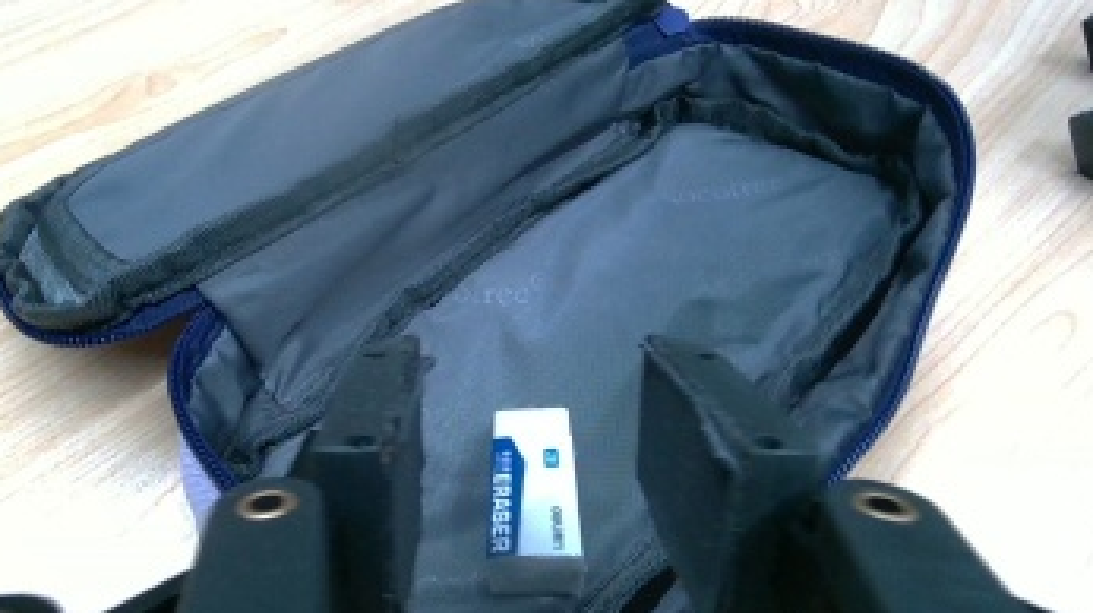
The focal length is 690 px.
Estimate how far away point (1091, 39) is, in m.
0.27
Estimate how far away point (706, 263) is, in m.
0.20
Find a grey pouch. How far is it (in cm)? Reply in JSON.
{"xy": [570, 172], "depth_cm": 22.1}
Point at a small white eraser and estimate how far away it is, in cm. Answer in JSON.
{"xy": [535, 554], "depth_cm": 13.2}
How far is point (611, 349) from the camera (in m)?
0.19
